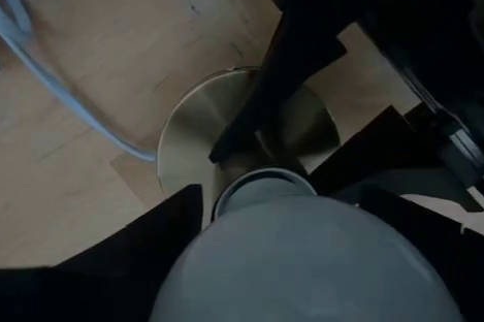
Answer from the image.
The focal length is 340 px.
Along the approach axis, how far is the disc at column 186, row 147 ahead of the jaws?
Roughly 61mm.
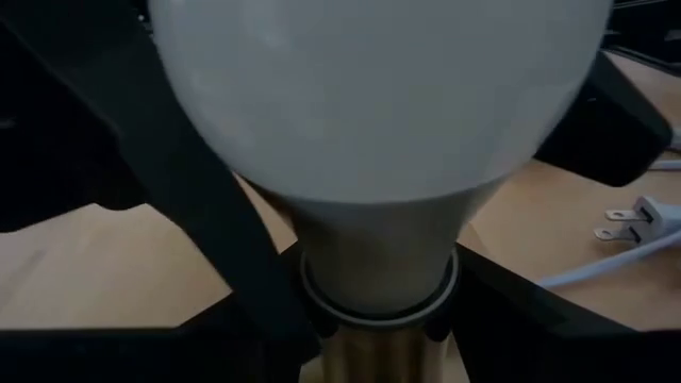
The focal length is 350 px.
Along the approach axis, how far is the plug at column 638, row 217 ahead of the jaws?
Roughly 64mm.
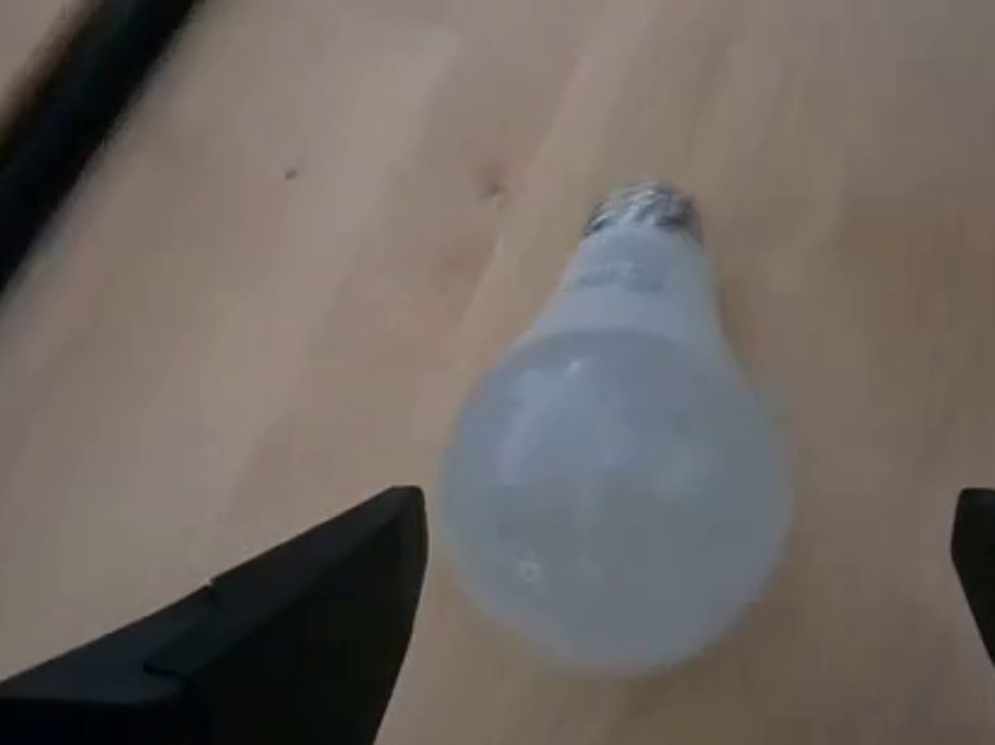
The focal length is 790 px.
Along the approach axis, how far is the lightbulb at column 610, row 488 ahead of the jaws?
Roughly 9mm.
